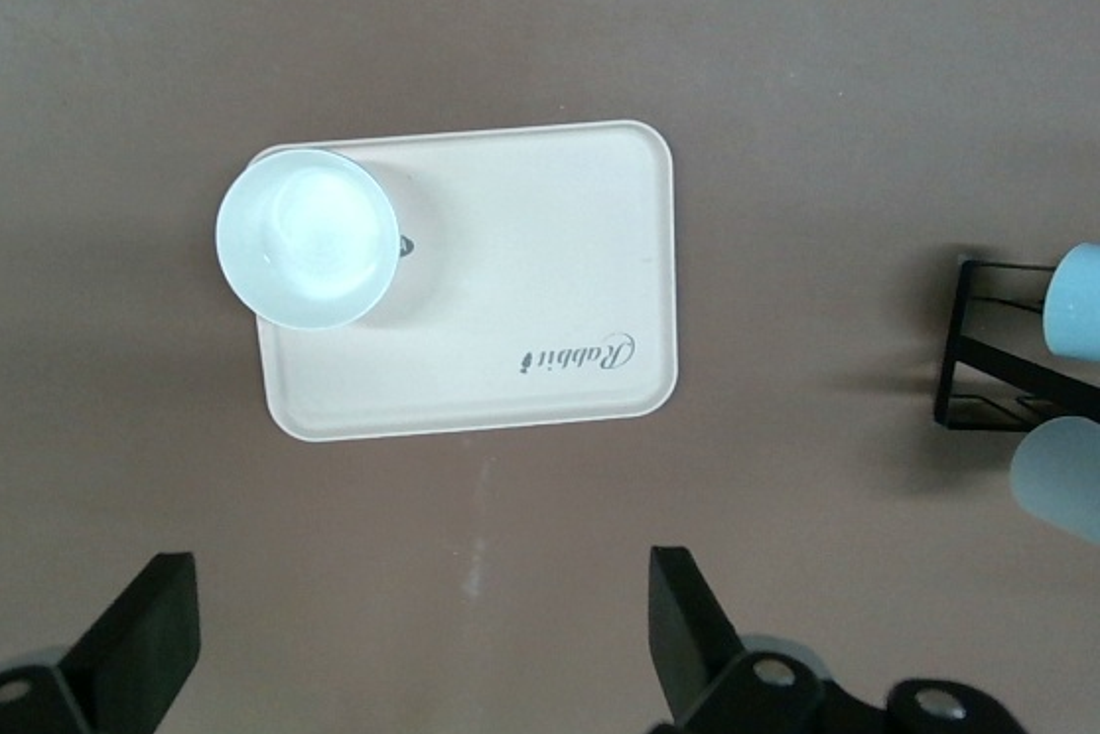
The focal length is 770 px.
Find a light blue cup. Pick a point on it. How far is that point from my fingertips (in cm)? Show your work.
Where the fingertips would meet: at (427, 564), depth ≈ 16.4 cm
Light blue cup: at (1071, 310), depth ≈ 46.7 cm
Forward = object depth - fingertip depth = 46.7 - 16.4 = 30.3 cm
Right of the fingertips ≈ 37.8 cm
Down from the fingertips ≈ -4.0 cm
Distance = √(forward² + right² + down²) = √(30.3² + 37.8² + (-4.0)²) = 48.6 cm
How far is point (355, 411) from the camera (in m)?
0.574
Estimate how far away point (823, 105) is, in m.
0.545
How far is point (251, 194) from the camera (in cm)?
50.0
